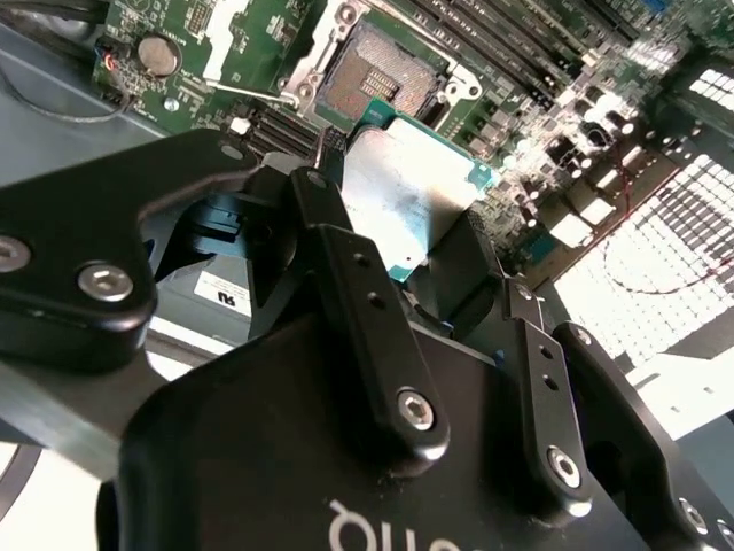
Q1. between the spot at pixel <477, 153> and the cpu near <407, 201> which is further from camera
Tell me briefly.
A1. My answer is the spot at pixel <477, 153>.

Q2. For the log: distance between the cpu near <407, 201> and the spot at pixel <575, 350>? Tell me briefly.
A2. About 0.069 m apart.

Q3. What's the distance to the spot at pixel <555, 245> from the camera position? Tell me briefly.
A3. Somewhere near 0.319 m.

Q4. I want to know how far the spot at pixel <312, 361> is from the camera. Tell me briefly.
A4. It's 0.075 m away.

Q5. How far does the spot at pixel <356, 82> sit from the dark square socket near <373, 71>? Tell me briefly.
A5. Around 0.011 m.

